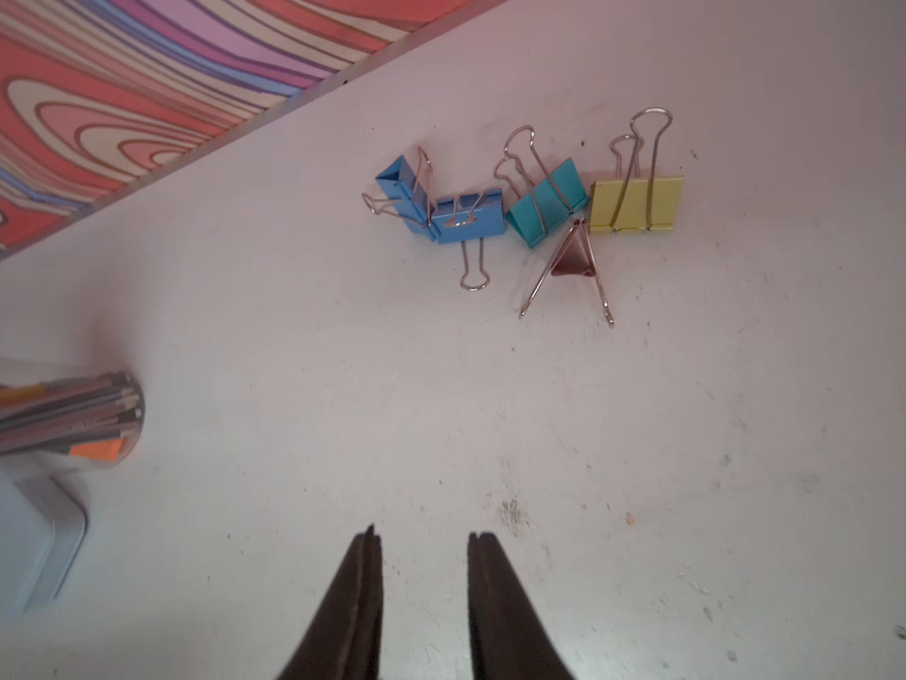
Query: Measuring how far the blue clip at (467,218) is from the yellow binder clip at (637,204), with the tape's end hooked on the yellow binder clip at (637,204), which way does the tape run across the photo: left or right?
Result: left
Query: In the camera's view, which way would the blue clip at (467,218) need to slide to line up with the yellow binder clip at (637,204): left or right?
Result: right
